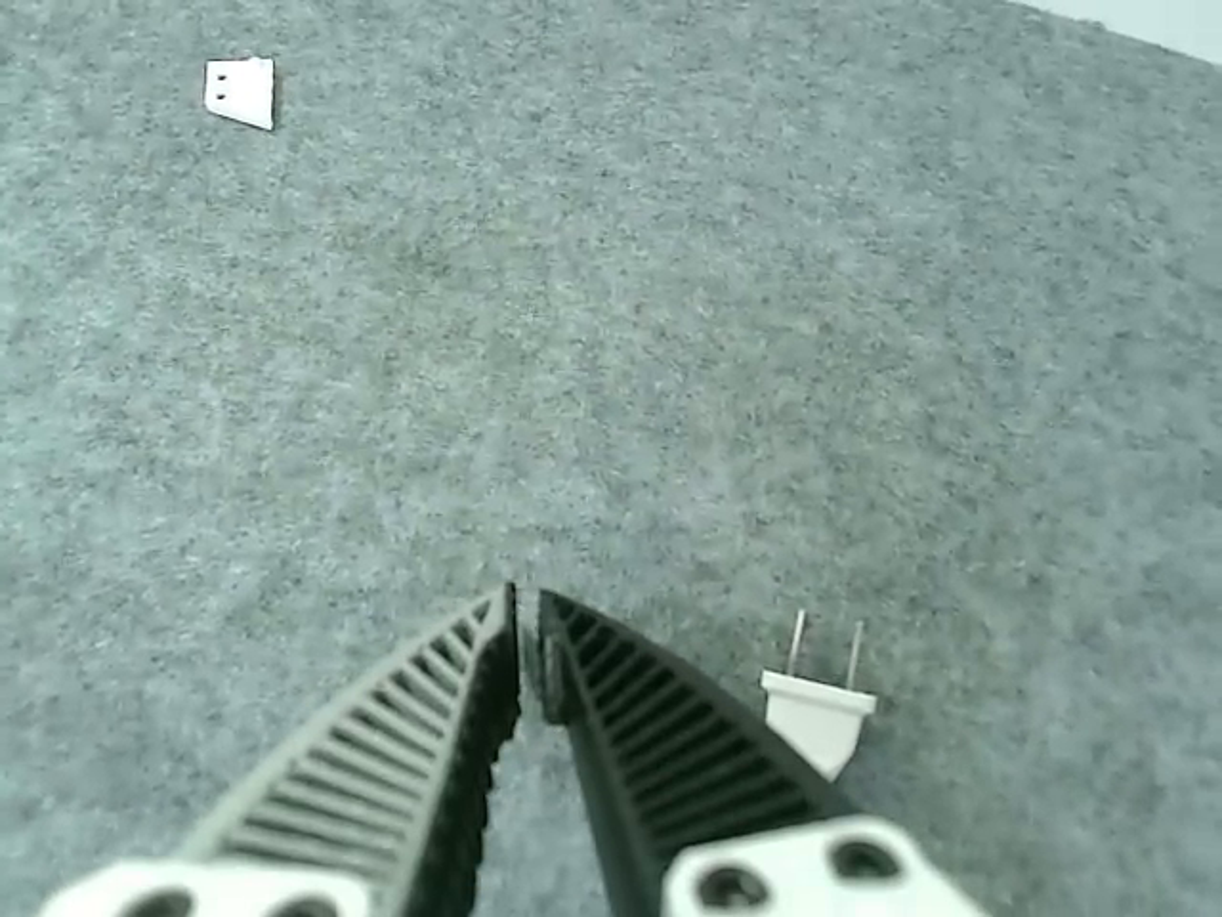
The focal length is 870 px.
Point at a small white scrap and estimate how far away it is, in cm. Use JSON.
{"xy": [239, 86], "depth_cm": 23.7}
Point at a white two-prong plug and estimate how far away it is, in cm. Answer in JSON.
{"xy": [816, 717], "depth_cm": 17.1}
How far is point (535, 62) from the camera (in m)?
0.251
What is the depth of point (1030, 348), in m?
0.225
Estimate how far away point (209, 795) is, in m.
0.166
